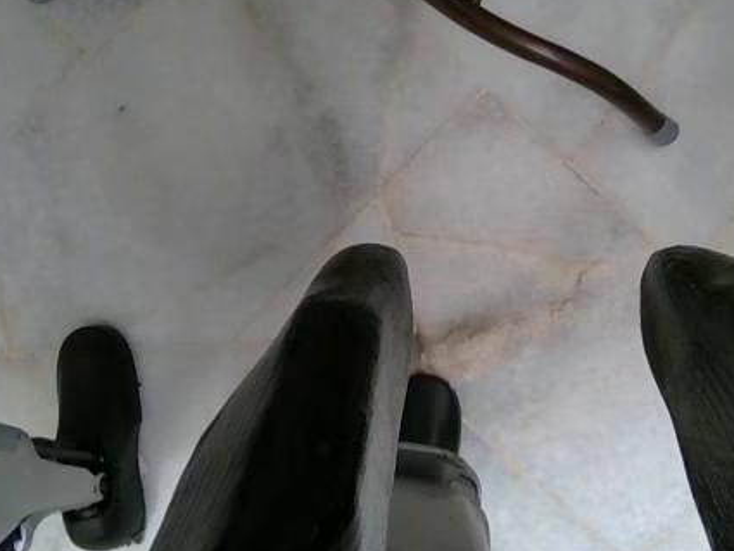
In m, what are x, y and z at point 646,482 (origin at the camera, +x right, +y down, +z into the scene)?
(0.253, 0.187, 0.633)

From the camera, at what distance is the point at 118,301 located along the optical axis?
0.684 m

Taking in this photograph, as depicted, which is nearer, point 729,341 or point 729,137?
point 729,341

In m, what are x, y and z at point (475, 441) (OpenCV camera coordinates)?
(0.100, 0.150, 0.648)

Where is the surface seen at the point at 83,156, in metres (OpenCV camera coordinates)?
(-0.271, -0.115, 0.695)

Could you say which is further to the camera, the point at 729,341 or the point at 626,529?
the point at 626,529

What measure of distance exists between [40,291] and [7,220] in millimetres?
76

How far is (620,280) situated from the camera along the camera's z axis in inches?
25.27

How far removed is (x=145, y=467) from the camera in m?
0.677

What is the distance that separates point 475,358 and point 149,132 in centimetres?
37.9

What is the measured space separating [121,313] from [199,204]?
0.405ft

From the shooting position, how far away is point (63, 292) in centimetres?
68.9

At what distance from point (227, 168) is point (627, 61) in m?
0.399

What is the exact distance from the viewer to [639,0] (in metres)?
0.650

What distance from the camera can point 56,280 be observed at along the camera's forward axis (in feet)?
2.265

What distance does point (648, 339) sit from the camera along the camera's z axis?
0.320 feet

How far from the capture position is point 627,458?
63.5cm

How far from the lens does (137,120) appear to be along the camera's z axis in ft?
2.273

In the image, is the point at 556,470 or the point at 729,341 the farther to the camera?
the point at 556,470

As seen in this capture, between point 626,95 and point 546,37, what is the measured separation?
0.107 metres
